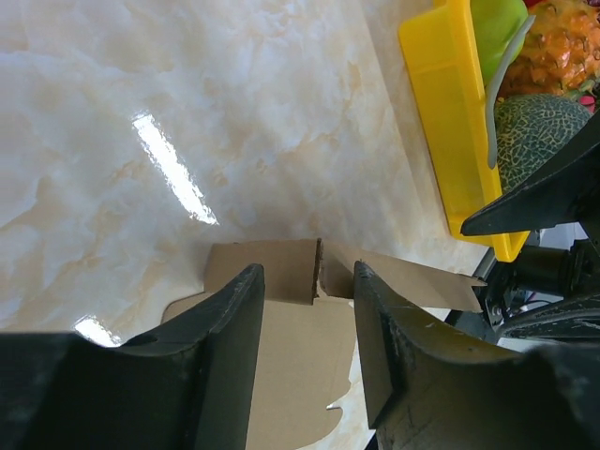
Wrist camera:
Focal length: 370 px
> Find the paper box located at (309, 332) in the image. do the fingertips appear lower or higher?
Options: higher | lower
higher
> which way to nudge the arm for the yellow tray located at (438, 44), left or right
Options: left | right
right
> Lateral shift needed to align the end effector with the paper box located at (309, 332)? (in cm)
Right by 0.2 cm.
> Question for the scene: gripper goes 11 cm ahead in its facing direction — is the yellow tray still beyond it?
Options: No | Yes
Yes
